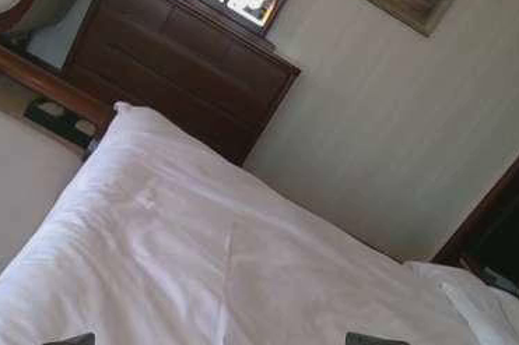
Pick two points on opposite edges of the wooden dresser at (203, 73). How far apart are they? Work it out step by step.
Real span ≈ 115.0 cm
Opposite edges: (85, 17), (274, 107)
Apparent span = √((274 - 85)² + (107 - 17)²) = 209 px
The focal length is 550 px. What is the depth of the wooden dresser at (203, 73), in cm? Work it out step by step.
Depth = focal length × real span / apparent span = 550 × 115.0 / 209 = 302.6 cm
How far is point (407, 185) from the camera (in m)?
3.71
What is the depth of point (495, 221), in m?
3.58
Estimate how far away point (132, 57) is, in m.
3.05
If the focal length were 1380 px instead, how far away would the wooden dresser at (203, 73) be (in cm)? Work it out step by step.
Depth = focal length × real span / apparent span = 1380 × 115.0 / 209 = 759.3 cm
